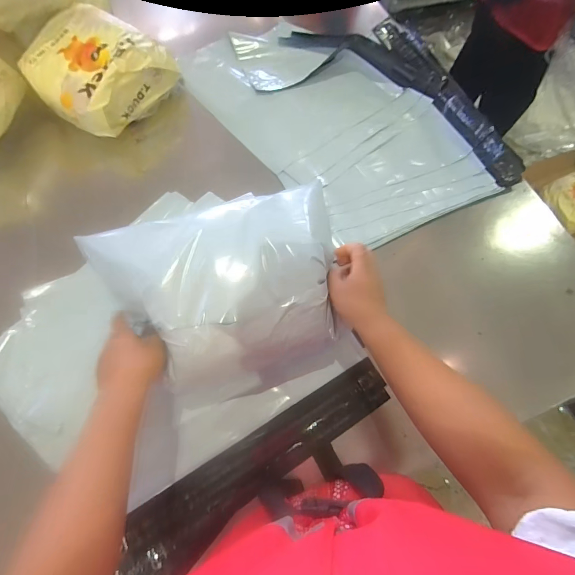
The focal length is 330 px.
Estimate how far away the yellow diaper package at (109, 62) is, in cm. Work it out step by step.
Endpoints: (43, 26), (152, 110)
Actual size ≈ 29.3 cm
Size in pixels = √((152 − 43)² + (110 − 26)²) = 138 px
Depth = focal length × actual size ÷ size in pixels = 330 × 29.3 ÷ 138 = 70.1 cm
